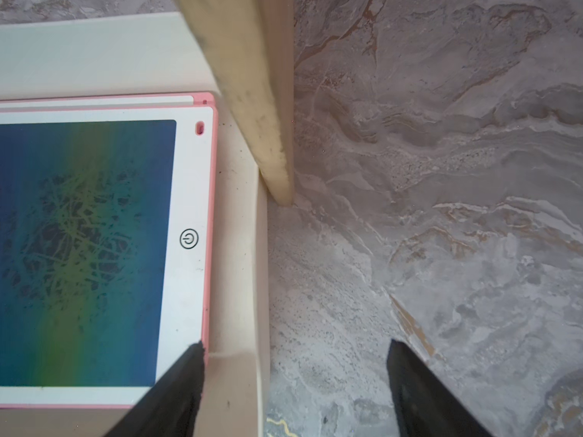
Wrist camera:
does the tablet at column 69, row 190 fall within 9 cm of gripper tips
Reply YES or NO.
NO

